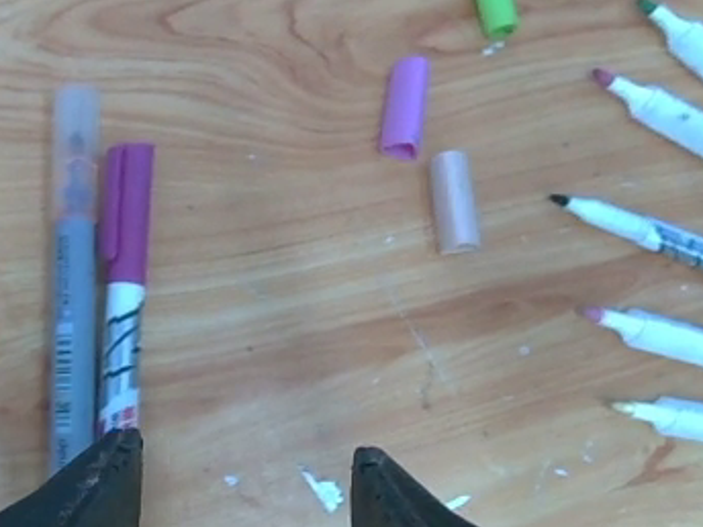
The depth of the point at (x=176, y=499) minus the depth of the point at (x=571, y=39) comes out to -9.0 centimetres.
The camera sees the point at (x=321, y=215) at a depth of 24.9 centimetres.
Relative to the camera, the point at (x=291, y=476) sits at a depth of 22.4 centimetres.
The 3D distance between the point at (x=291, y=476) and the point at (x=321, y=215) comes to 8.0 centimetres.
